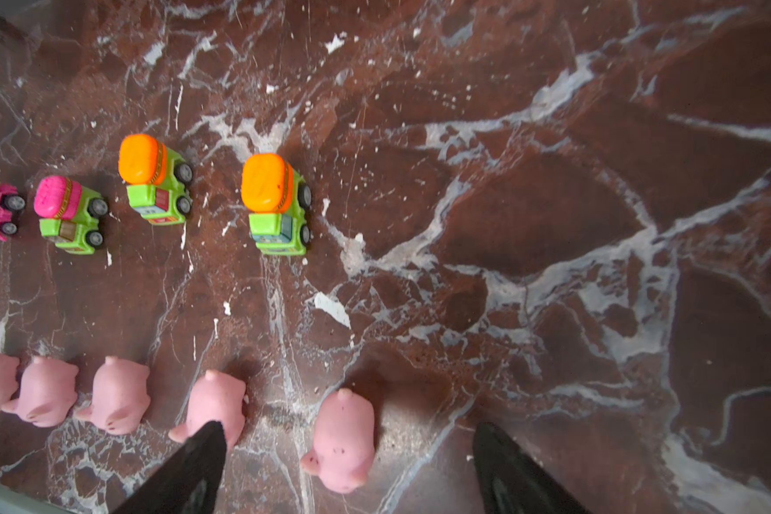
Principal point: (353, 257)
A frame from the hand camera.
Query: Suppose the fingertips of the gripper sit at the origin. Along the camera axes, x right, y down, z forward, where is the small pink plastic pig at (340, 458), in cm?
Result: [-0.1, 3.6, 4.8]
Query: In the camera frame (x right, y down, z forward), what are the coordinates of the orange-topped car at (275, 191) if the origin is placed at the point where the gripper's fingertips meet? Use cm.
Result: [-3.5, -8.7, 6.1]
